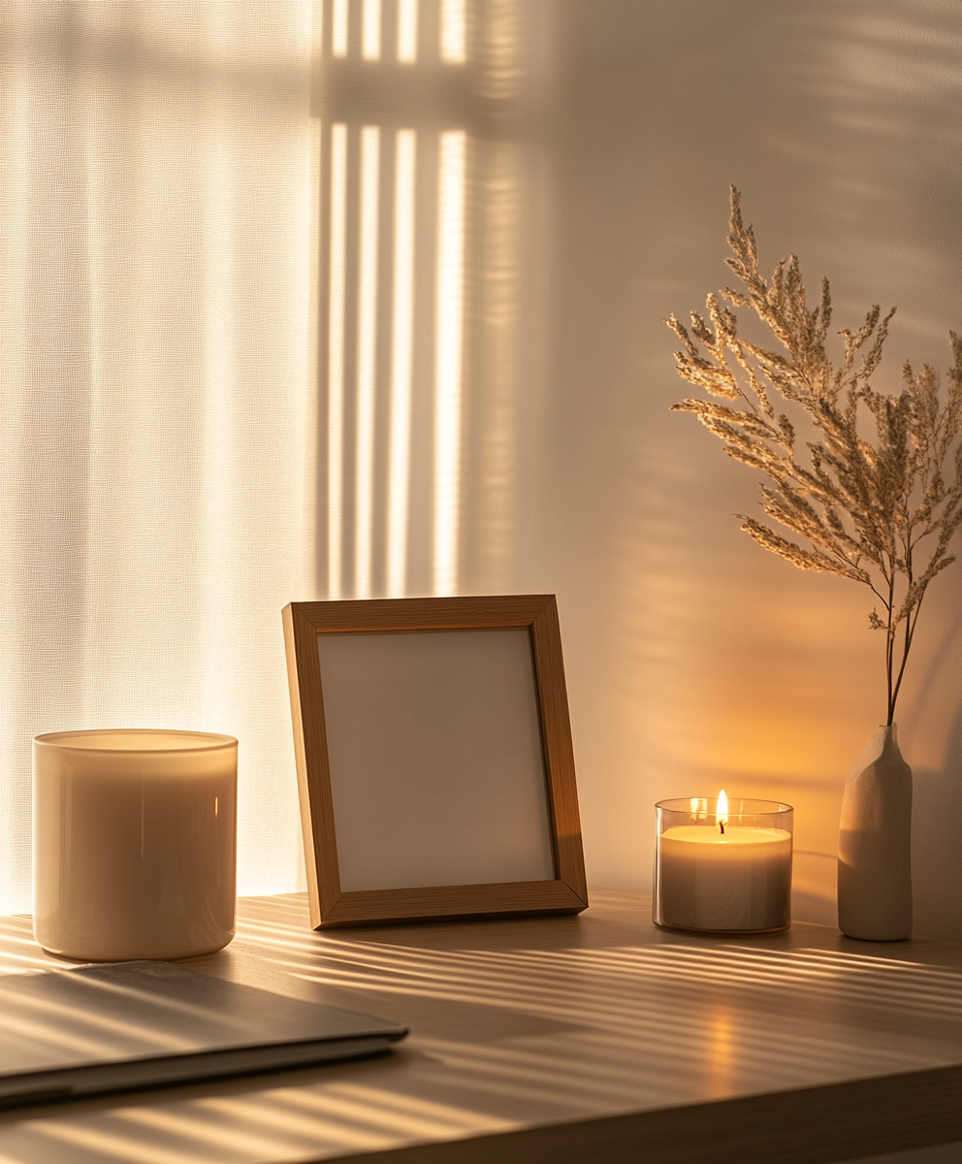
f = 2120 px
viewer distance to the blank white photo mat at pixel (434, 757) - 1.253 meters
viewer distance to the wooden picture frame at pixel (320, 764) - 1.218 meters
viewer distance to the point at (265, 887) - 1.335 meters
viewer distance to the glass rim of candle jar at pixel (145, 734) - 1.211 meters
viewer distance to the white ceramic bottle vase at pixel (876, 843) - 1.181 meters
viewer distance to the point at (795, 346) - 1.186 meters
